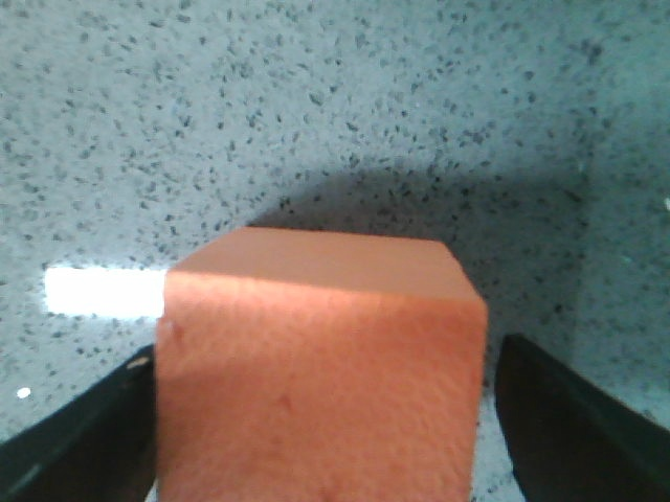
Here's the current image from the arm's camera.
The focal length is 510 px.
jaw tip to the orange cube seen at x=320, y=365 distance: 25 millimetres
